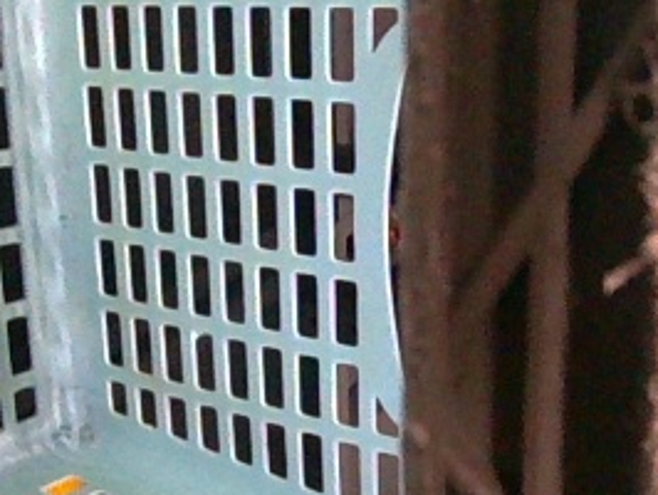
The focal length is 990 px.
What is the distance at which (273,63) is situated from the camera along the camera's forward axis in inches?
12.43

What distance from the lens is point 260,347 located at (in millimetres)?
348

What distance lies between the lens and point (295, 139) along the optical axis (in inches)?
12.52

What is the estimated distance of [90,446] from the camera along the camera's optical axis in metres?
0.404

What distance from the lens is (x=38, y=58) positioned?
0.369 meters

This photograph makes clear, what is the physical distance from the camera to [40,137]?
376mm

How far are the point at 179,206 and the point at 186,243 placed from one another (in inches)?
0.53

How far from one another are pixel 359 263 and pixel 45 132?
139mm

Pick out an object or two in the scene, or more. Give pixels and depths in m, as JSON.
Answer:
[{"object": "basket", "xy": [45, 189], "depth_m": 0.382}]

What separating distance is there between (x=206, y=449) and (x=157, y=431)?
0.024 m

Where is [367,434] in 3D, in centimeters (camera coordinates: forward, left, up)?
(32.7, -1.3, -6.2)

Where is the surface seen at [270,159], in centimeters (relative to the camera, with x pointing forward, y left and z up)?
(32.6, 1.8, 2.9)

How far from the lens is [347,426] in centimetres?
33.1

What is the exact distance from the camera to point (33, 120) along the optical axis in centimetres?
37.3
